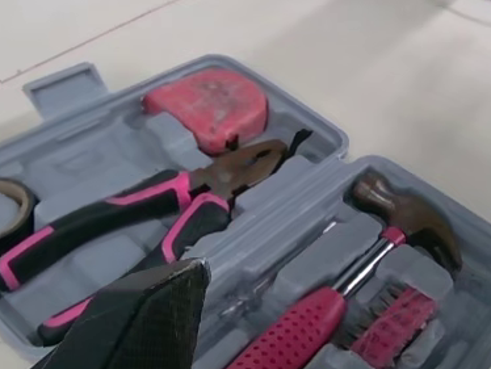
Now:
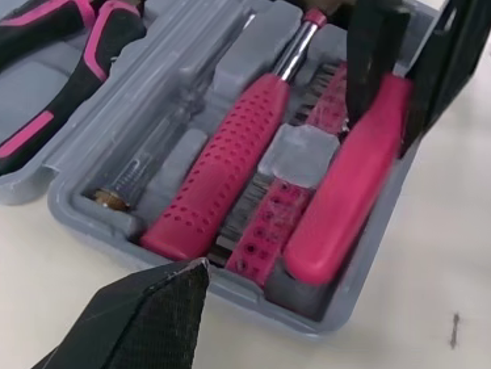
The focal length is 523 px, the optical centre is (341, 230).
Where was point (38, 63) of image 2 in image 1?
[128, 238]
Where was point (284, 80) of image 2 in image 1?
[342, 296]
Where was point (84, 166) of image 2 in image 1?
hidden
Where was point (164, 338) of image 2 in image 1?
on the gripper
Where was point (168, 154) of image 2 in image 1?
[206, 352]
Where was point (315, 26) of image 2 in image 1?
[391, 245]
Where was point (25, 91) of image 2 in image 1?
[104, 263]
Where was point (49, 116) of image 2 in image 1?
hidden
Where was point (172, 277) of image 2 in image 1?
on the gripper
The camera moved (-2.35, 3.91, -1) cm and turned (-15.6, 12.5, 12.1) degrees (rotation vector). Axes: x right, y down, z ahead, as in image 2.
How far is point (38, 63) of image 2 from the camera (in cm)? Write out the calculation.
In image 1: (128, 238)
Lens distortion: small
Corrected for the turn = (128, 238) rotated by (15.6, -12.5, -12.1) degrees = (-36, 151)
Parallax in y = 151 - 63 = 88 px
Pixels from centre = 151 - 230 = -79 px
Depth = (focal length * move down - pixels from centre * move ahead) / parallax = (523 * 3.91 - (-79) * (-1)) / 88 = (2044.93 - 79) / 88 = 1965.93 / 88 = 22.3 cm
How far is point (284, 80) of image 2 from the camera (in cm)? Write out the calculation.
In image 1: (342, 296)
Lens distortion: small
Corrected for the turn = (342, 296) rotated by (15.6, -12.5, -12.1) degrees = (225, 164)
Parallax in y = 164 - 80 = 84 px
Pixels from centre = 164 - 230 = -66 px
Depth = (focal length * move down - pixels from centre * move ahead) / parallax = (523 * 3.91 - (-66) * (-1)) / 84 = (2044.93 - 66) / 84 = 1978.93 / 84 = 23.6 cm
